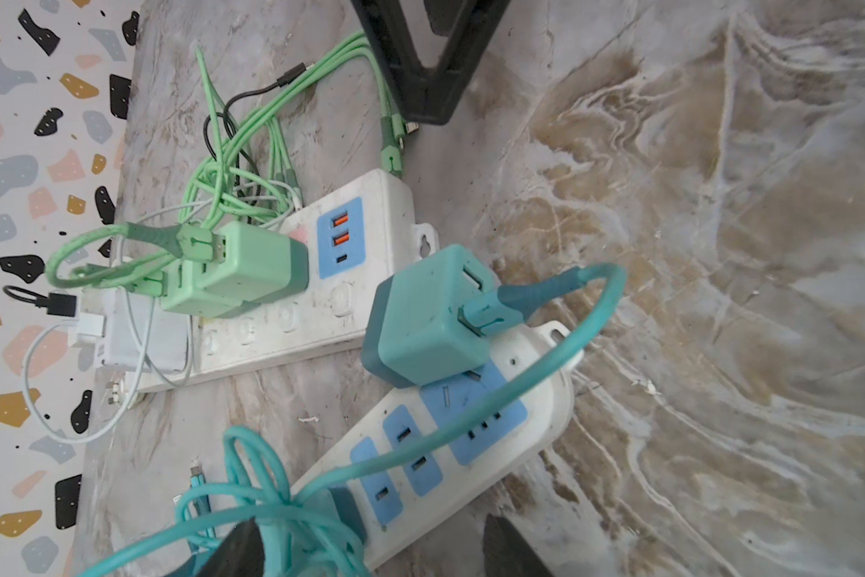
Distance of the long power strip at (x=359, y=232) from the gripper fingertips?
Roughly 137 mm.
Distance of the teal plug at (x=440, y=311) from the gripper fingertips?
Roughly 67 mm.
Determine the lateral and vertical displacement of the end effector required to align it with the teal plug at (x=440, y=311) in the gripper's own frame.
22 mm right; 26 mm up.
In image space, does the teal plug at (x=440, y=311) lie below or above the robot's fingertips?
Above.
